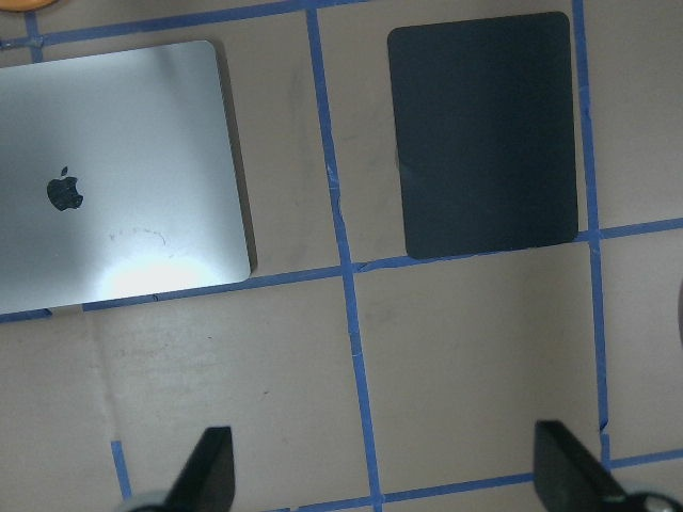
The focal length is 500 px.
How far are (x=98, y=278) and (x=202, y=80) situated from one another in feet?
0.66

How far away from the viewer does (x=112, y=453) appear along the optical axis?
488 mm

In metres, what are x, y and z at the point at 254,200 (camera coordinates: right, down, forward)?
(-0.082, -0.051, 0.455)

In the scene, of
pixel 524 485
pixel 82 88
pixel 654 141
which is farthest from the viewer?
pixel 524 485

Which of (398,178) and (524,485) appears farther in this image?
(524,485)

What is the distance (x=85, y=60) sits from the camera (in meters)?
0.43

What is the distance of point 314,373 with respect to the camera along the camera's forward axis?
19.00 inches

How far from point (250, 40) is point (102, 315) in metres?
0.29

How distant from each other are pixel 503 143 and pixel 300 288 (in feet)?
0.76

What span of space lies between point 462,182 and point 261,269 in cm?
20.3

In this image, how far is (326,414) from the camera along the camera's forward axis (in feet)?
1.60

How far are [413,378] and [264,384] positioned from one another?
0.15 m

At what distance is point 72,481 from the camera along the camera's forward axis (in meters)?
0.49

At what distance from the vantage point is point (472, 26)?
17.24 inches

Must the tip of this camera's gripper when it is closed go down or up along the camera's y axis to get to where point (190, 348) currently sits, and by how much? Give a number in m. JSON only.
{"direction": "down", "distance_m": 0.031}

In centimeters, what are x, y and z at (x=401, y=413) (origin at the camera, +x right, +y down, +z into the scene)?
(5.7, 15.6, 49.2)

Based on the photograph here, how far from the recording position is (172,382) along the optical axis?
0.48 meters

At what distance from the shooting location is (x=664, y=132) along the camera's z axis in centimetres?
45.9

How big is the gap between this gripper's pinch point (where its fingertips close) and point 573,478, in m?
0.06

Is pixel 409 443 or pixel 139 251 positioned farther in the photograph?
pixel 409 443

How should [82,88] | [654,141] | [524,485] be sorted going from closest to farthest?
[82,88]
[654,141]
[524,485]

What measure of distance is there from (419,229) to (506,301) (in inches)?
4.33

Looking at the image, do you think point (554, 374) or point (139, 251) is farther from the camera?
point (554, 374)

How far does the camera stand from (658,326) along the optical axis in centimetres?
48.7

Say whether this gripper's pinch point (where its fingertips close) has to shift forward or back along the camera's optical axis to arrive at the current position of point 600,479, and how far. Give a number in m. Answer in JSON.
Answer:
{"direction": "back", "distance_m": 0.048}

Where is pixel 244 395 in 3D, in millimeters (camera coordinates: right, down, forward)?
(-96, 136, 484)

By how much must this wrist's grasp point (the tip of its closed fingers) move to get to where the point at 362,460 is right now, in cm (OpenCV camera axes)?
(0.7, 14.7, 33.8)
